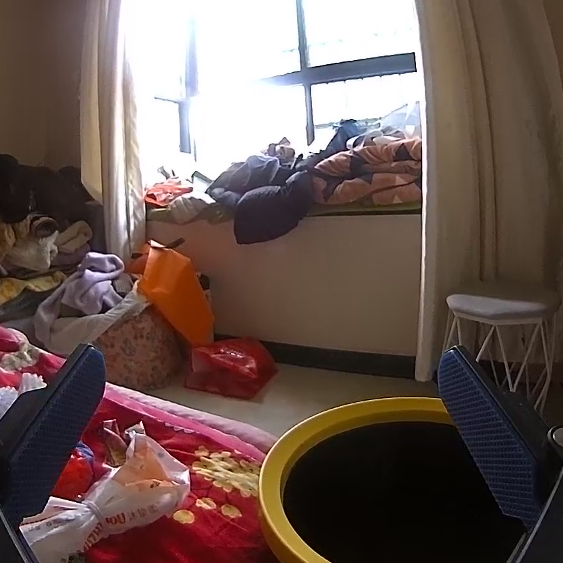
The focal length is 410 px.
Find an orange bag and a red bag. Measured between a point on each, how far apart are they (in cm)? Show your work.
Orange bag: pixel (169, 284), depth ≈ 157.2 cm
Red bag: pixel (233, 368), depth ≈ 149.2 cm
Difference across the image ≈ 40.5 cm
Depth difference = 157.2 − 149.2 = 8.0 cm
Total distance = √(difference across the image² + depth difference²) = √(40.5² + 8.0²) = 41.3 cm
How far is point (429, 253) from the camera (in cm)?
115.0
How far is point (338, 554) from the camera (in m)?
0.36
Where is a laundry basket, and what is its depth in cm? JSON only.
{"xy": [393, 534], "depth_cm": 36.6}
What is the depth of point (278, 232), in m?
1.60
